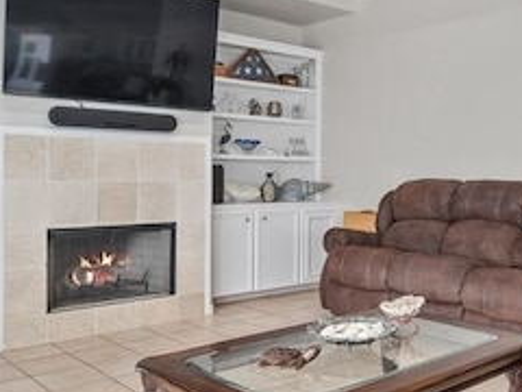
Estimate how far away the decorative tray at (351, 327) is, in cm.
232.4
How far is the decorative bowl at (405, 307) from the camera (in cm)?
248.0
